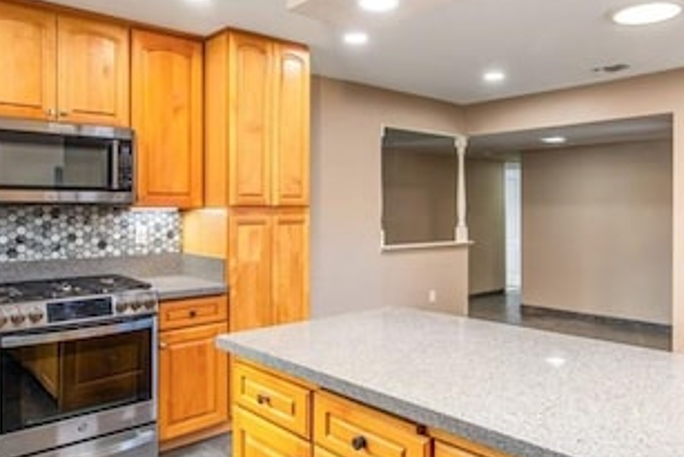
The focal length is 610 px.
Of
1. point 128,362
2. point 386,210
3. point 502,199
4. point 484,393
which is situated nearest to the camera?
point 484,393

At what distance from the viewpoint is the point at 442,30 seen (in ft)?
11.5

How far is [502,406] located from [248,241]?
99.7 inches

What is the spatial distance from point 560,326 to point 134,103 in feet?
16.8

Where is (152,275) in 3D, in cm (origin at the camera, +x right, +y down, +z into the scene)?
(-118, 30, 386)

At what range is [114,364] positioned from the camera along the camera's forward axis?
10.1 ft

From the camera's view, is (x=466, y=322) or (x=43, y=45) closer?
(x=466, y=322)

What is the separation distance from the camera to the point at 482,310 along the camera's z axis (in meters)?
7.68

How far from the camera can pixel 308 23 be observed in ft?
11.4

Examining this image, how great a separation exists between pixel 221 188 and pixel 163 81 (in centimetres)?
70

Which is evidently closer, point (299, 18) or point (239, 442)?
point (239, 442)

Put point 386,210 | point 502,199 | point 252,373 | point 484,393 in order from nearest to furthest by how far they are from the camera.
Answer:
point 484,393 → point 252,373 → point 386,210 → point 502,199

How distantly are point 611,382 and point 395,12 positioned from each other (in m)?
1.48

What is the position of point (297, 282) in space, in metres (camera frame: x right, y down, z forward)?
(-0.27, 0.34, 3.86)

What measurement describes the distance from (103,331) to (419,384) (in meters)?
2.06

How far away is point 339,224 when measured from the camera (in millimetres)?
4917

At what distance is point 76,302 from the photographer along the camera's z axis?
290cm

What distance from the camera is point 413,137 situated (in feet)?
19.8

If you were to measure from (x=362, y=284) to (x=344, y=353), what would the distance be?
337 centimetres

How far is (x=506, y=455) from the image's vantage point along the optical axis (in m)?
1.17

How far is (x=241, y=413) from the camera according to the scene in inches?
76.8

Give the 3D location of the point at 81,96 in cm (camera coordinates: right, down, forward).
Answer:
(-137, -69, 328)

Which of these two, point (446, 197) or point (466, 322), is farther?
point (446, 197)
